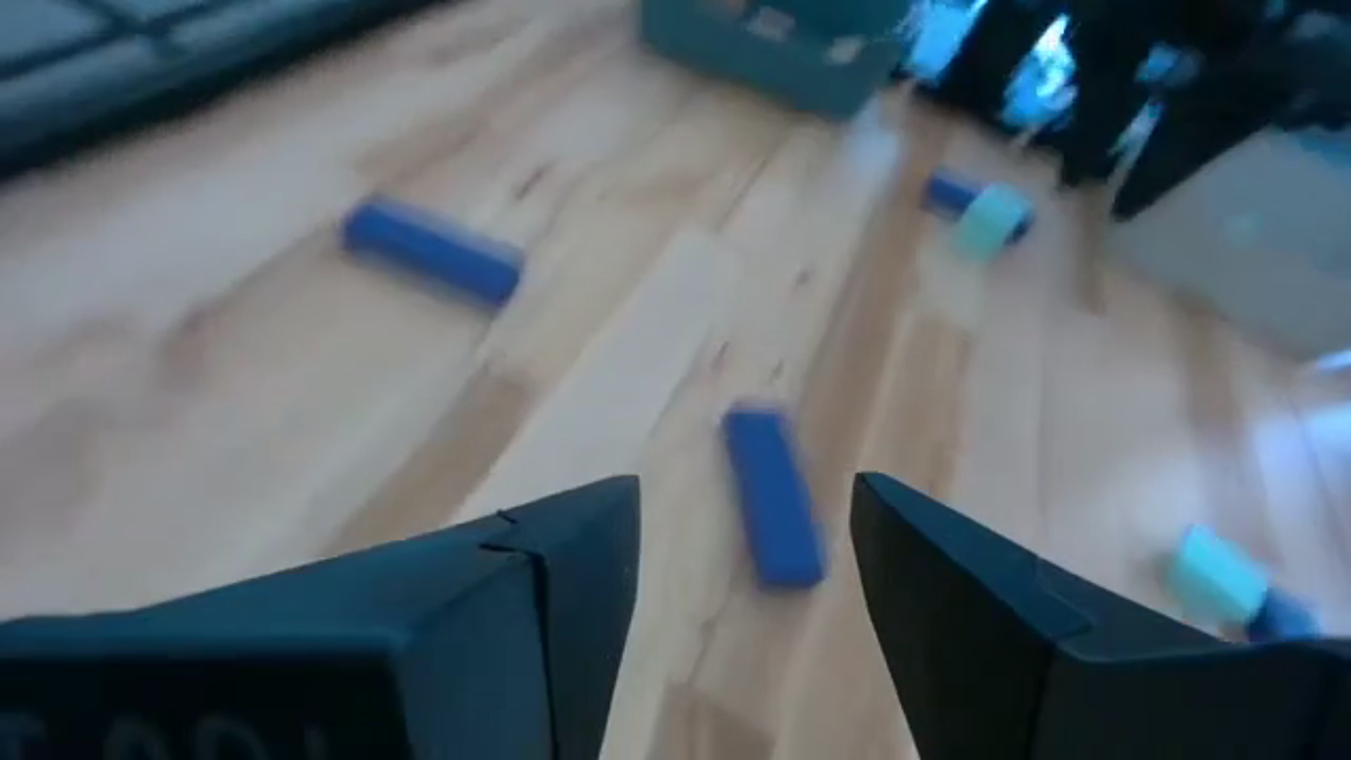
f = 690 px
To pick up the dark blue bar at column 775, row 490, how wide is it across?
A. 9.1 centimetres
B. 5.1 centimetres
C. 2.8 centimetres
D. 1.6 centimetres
C

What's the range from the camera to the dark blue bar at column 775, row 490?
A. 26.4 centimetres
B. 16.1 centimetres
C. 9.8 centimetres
A

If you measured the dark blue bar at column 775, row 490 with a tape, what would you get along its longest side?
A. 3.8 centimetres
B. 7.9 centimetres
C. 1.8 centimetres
B

